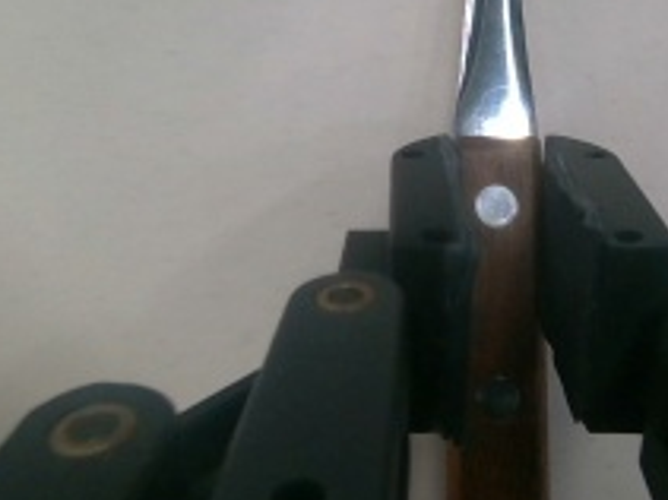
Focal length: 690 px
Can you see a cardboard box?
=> nope
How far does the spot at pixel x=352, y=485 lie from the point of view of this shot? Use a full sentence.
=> Along the camera's viewing axis, the spot at pixel x=352, y=485 is 5.5 centimetres out.
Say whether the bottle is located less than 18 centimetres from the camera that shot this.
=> I don't see the bottle anywhere in the frame.
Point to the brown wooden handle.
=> x=498, y=359
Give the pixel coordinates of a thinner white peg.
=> I can't tell, because I don't see any thinner white peg.
